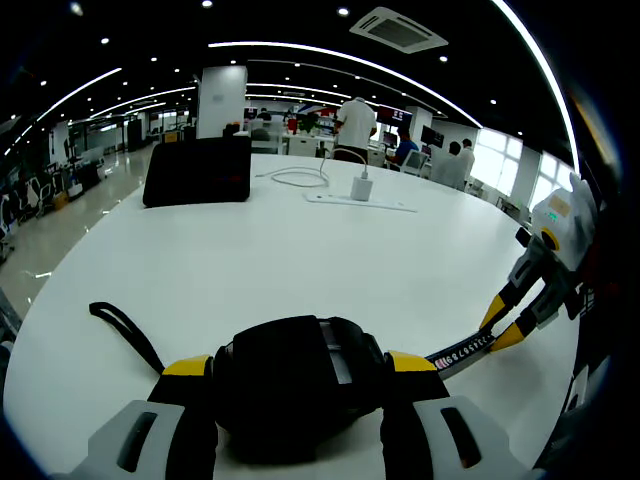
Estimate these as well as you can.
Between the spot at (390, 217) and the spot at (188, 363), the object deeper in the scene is the spot at (390, 217).
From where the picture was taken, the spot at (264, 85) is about 463.8 centimeters away.
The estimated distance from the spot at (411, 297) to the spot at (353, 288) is 7.2 centimeters.
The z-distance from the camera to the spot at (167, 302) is 17.2 centimeters.
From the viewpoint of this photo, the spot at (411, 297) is 22.3 centimeters away.
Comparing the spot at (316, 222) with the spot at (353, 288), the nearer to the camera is the spot at (353, 288).
